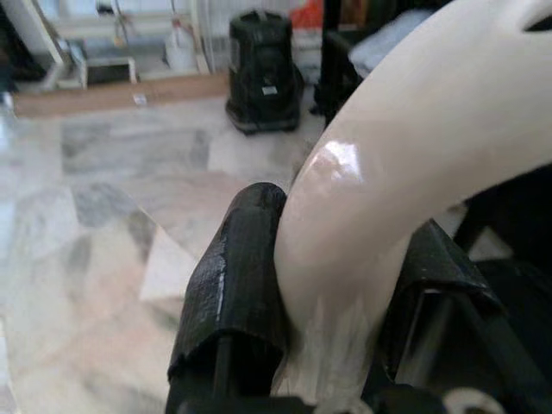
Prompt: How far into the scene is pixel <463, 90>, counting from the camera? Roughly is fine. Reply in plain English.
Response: The distance from the camera to pixel <463, 90> is 7 centimeters.

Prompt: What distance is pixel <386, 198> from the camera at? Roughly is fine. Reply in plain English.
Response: The estimated depth of pixel <386, 198> from the camera is 8 centimeters.

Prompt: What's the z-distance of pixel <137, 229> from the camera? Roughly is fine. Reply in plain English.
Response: The depth of pixel <137, 229> is 106 centimeters.

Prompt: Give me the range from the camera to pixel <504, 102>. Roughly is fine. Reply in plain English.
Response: The depth of pixel <504, 102> is 7 centimeters.

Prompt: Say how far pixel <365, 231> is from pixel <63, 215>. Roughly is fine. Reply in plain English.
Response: The distance of pixel <365, 231> from pixel <63, 215> is about 125 centimeters.

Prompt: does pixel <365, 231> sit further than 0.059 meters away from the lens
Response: yes

